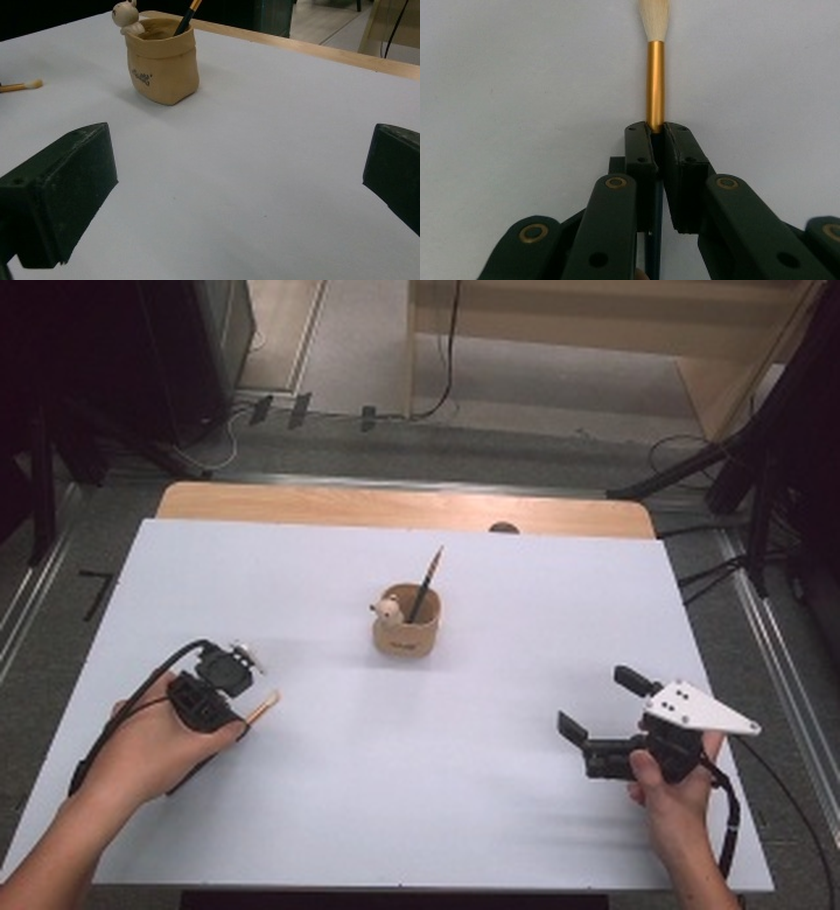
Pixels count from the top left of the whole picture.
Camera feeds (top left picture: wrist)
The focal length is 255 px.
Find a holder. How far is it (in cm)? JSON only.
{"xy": [165, 64], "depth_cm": 26.1}
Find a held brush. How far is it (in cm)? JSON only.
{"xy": [20, 88], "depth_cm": 33.6}
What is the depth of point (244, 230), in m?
0.17
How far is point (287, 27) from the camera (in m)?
2.13
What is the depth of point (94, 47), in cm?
44.2
